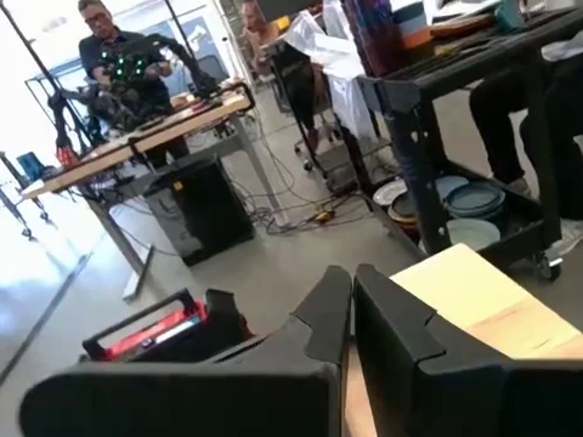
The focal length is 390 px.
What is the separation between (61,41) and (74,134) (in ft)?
3.149

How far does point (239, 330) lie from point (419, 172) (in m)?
0.712

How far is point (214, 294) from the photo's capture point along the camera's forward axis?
1.289m

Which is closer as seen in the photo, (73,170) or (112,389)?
(112,389)

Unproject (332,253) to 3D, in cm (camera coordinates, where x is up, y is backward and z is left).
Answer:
(-17.3, -197.6, -20.8)

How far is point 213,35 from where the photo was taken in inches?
150.06

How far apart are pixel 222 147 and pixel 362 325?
242.2 cm

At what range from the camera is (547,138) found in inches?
40.61

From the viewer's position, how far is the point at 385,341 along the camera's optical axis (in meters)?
0.071

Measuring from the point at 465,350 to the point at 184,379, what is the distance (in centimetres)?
4.5

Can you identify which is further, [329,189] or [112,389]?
[329,189]

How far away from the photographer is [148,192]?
2.299 meters

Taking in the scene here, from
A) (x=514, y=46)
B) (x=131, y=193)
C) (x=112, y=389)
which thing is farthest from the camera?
(x=131, y=193)

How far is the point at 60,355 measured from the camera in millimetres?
2179

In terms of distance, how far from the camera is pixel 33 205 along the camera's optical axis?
13.877 feet

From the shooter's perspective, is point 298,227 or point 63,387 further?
point 298,227

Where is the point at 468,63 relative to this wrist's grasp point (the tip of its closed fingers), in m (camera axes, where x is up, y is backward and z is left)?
(0.341, -0.683, -0.349)

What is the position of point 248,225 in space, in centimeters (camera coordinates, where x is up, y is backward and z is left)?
(-4.1, -249.6, 26.1)

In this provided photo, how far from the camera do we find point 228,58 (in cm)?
389.9

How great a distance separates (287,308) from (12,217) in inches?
141.74

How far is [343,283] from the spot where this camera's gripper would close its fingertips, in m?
0.019

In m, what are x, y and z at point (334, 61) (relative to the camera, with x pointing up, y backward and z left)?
(0.483, -1.203, -0.134)

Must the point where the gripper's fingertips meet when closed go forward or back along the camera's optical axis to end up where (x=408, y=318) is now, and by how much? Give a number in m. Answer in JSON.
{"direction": "back", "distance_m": 0.037}

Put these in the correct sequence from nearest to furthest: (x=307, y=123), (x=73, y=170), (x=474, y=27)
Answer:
(x=474, y=27) → (x=73, y=170) → (x=307, y=123)

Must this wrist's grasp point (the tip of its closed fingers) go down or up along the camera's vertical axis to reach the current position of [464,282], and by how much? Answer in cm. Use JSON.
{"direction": "down", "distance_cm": 3.7}

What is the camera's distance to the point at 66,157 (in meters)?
2.210

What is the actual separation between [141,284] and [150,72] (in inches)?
50.22
